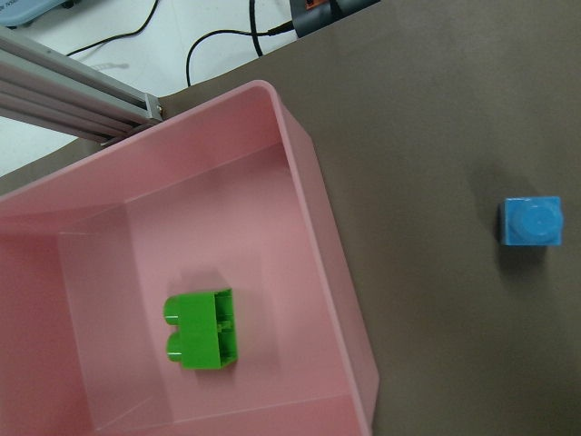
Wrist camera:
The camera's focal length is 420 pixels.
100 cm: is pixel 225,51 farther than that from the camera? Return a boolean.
false
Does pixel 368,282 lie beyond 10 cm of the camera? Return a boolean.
true
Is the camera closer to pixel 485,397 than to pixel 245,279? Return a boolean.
true
